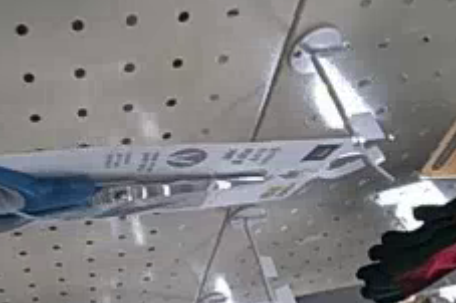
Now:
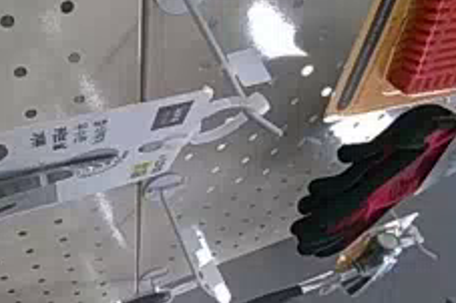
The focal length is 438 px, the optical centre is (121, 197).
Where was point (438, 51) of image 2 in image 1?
out of view
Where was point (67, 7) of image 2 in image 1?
[222, 59]
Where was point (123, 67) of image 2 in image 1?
[248, 110]
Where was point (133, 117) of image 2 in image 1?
[294, 149]
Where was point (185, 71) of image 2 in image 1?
[295, 121]
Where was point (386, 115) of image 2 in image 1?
out of view
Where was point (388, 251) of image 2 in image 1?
out of view
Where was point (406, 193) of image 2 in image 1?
out of view
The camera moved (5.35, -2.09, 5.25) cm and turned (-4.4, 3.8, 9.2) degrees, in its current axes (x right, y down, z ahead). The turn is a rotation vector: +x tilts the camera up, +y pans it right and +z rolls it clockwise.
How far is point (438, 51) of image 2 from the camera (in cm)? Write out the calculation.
Same point in image 1: out of view, so can't triangulate
Depth: about 18.5 cm
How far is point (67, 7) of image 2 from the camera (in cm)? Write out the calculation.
Same point in image 1: (222, 59)
Lens distortion: small
Without the rotation = (222, 59) rotated by (4.4, -3.8, -9.2) degrees = (168, 11)
Parallax in x = 168 - 67 = 101 px
Pixels from centre = 168 - 121 = 47 px
Depth = (focal length * move right - pixels from centre * move ahead) / parallax = (438 * 5.35 - 47 * 5.25) / 101 = (2343.3 - 246.75) / 101 = 2096.55 / 101 = 20.8 cm
